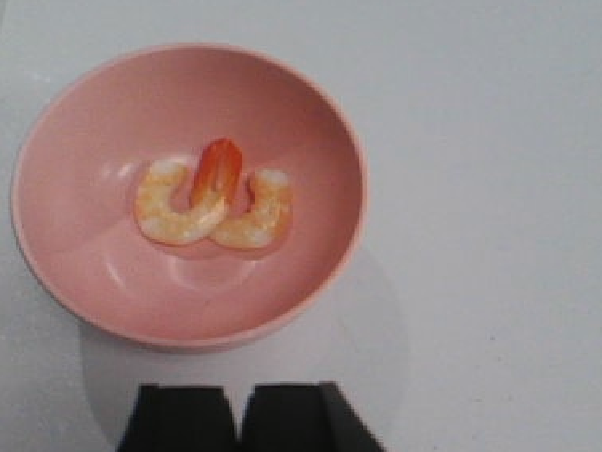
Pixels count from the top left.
> Judging from the image, how far is the point at <327, 358> from the point at <453, 234>? (in centimetres)
8.4 centimetres.
> So how far away from us is the point at <492, 148> in this picture? (in centimetres)
38.9 centimetres.
> Which of these is closer to the viewer: the point at <24, 347> or the point at <413, 45>?
The point at <24, 347>.
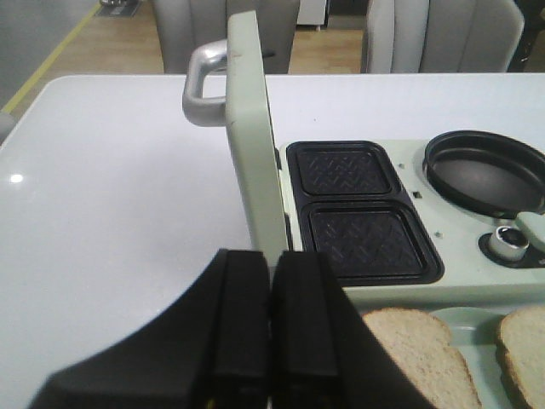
> Judging from the image, how far is the point at <295, 236> from the point at <89, 187>? (in centimetres)
31.9 centimetres.
> So how far away from us is the point at <379, 388> in this picture? (in centimetres)
6.6 centimetres.
> Which of these is closer to the viewer: the point at <89, 187> or the point at <222, 387>?
The point at <222, 387>.
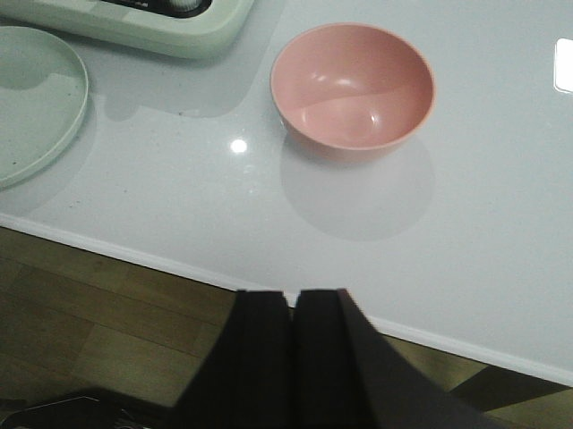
> Judging from the image, how far is the point at <90, 349> from the point at <255, 99>? (in centimetres)
90.1 centimetres.
> So how far away from us is the point at <17, 342> in this picture? (in centimetres)
107.7 centimetres.
> Which of these is closer to the viewer: the point at <235, 305> or the point at <158, 224>?
The point at <235, 305>.
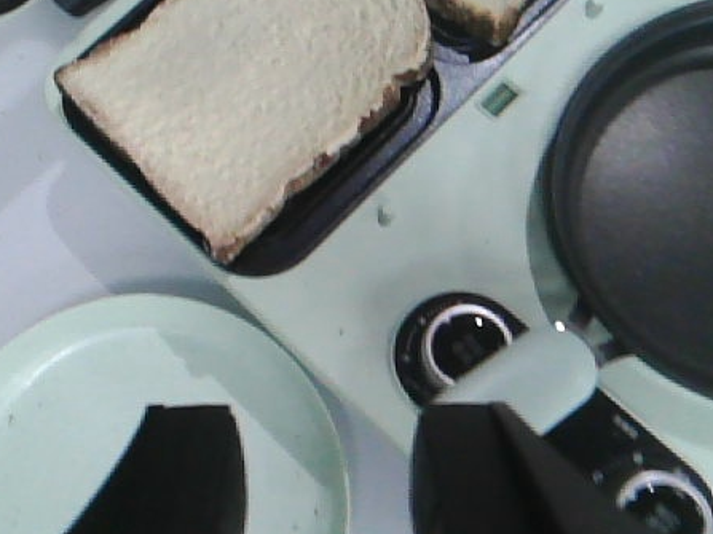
> Judging from the image, how far is the point at <335, 59> from the point at <179, 466>? (in centimetres)
24.8 centimetres.
> So how far away from us is the point at <335, 59> in this picture? (in centimetres)
31.7 centimetres.
